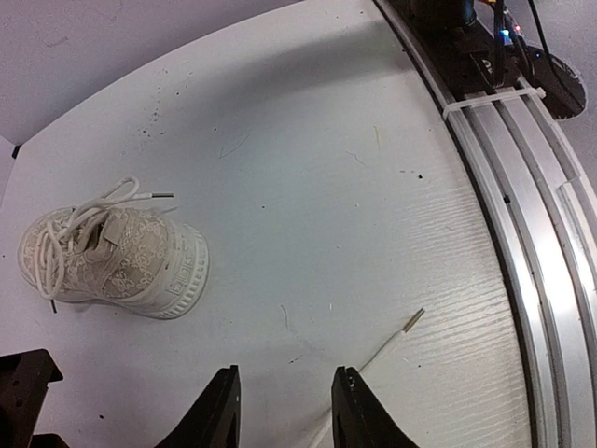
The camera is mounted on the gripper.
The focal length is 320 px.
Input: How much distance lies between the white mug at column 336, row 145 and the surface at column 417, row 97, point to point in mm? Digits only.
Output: not visible
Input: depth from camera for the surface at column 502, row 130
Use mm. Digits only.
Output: 200
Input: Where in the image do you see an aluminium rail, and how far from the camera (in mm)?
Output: column 522, row 187, 180mm
